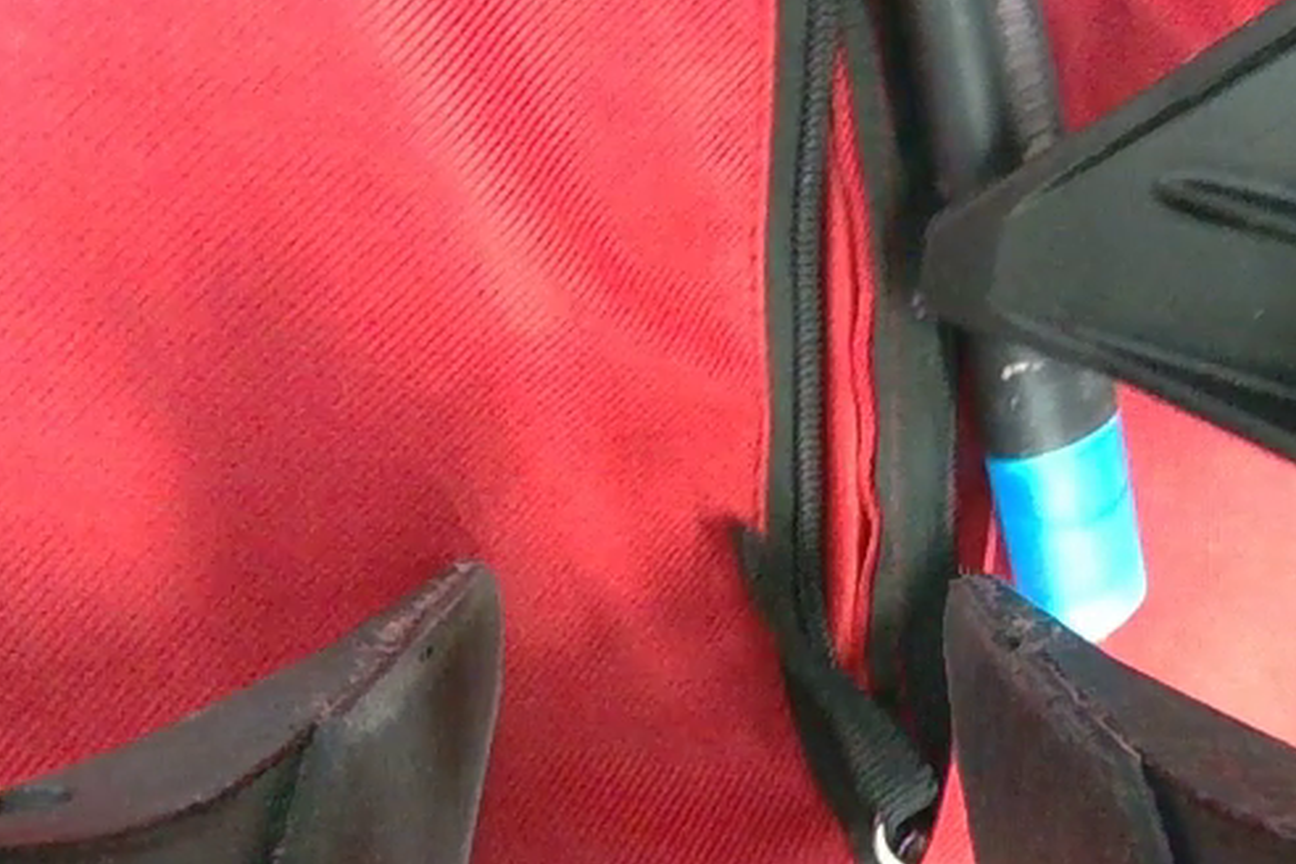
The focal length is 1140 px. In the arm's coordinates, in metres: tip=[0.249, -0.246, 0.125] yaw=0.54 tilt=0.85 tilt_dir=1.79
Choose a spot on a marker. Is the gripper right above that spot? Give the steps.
Marker: at (1052, 428)
Spot straight below the gripper: (705, 584)
Gap right in the picture ≈ 0.047 m
Gap up in the picture ≈ 0.021 m
Picture right, in the arm's axes = (cos(yaw), sin(yaw)) = (cos(0.54), sin(0.54)) = (0.858, 0.514)
Picture up, in the arm's axes = (-sin(yaw), cos(yaw)) = (-0.514, 0.858)
Move = gap right × picture right + gap up × picture up = 0.047 × (0.858, 0.514) + 0.021 × (-0.514, 0.858) = (0.030, 0.042) m
Target = tip + move = (0.249, -0.246) + (0.030, 0.042) = (0.279, -0.204) m
Distance to move = √(0.030² + 0.042²) = 0.052 m
Lined up (within 0.02 m)? 0.052 ≥ 0.02, so no
